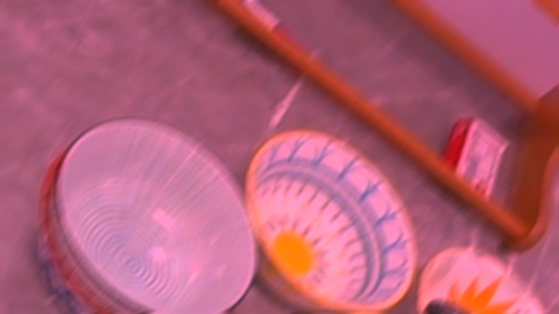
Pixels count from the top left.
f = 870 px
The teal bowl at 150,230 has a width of 0.111 m.
